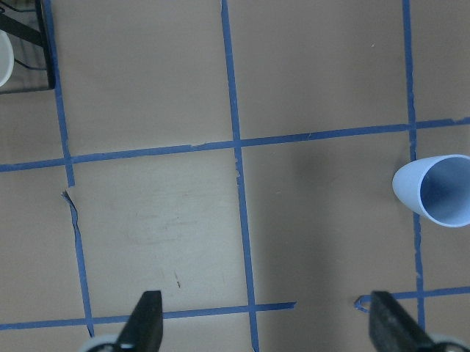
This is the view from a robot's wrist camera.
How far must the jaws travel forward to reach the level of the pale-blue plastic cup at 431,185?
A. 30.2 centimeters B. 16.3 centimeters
A
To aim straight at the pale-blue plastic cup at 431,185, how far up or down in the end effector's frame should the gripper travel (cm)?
Up by 1.5 centimeters
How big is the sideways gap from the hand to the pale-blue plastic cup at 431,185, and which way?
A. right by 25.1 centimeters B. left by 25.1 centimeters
A
